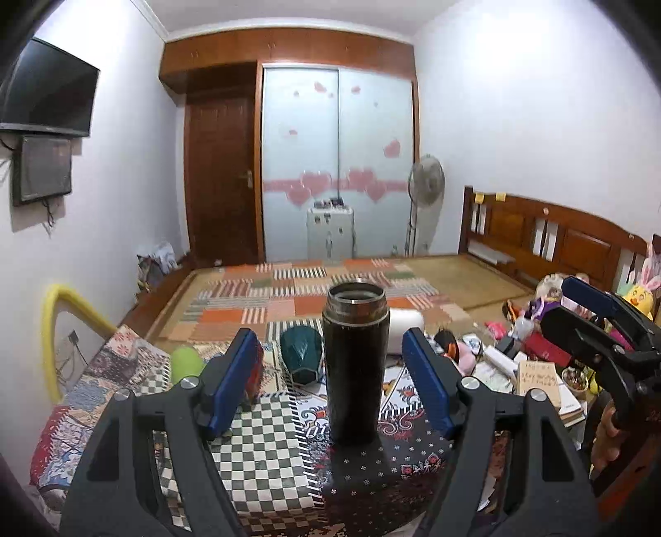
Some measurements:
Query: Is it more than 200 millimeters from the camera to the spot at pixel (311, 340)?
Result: Yes.
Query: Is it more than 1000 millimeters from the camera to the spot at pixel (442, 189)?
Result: Yes.
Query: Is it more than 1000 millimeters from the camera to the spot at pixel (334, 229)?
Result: Yes.
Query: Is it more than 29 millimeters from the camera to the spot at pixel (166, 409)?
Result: Yes.
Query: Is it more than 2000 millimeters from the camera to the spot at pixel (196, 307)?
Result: No.
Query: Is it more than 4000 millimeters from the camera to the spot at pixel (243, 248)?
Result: No.
